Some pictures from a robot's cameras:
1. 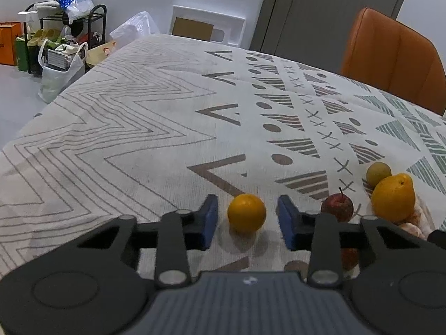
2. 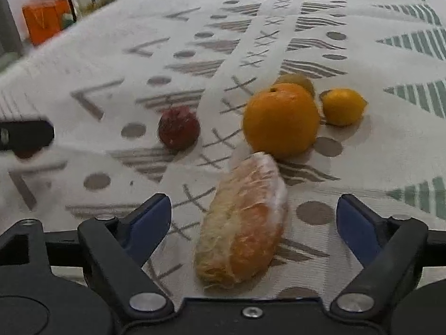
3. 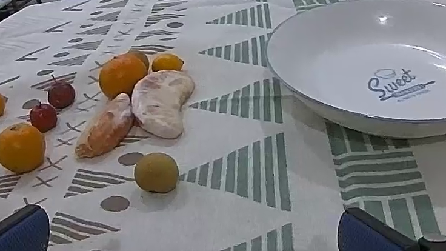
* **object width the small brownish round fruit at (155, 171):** 2.9 cm
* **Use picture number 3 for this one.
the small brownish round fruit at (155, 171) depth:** 28.3 cm
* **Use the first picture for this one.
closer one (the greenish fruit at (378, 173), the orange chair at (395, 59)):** The greenish fruit
